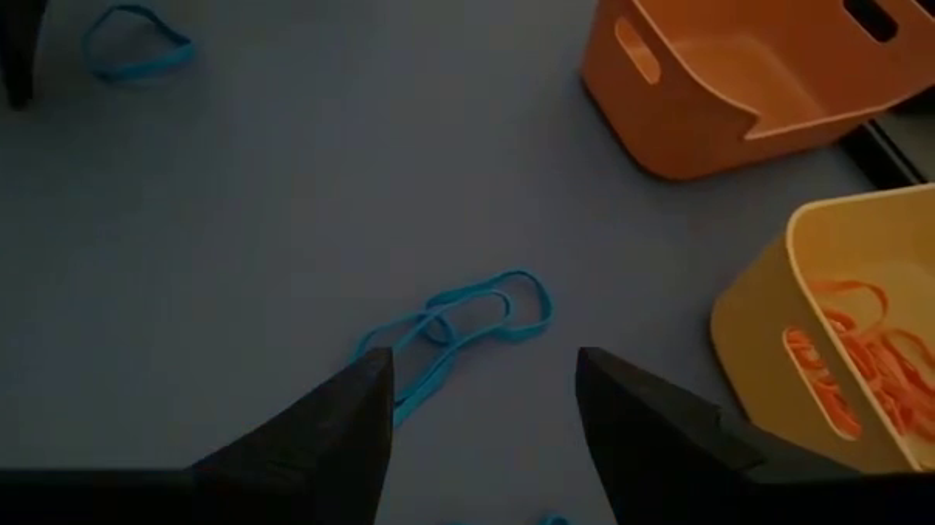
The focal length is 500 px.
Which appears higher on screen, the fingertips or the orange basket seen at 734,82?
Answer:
The orange basket seen at 734,82
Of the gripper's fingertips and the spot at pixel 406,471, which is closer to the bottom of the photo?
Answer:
The spot at pixel 406,471
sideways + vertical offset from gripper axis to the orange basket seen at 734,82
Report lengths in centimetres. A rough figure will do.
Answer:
Right 21cm; up 6cm
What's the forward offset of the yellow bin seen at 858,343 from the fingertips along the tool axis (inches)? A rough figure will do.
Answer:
Approx. 6in
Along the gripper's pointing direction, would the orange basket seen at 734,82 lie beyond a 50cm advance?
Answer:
No
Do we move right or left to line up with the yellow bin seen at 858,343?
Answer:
Right
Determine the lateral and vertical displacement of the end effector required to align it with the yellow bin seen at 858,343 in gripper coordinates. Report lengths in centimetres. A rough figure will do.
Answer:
Right 22cm; down 8cm
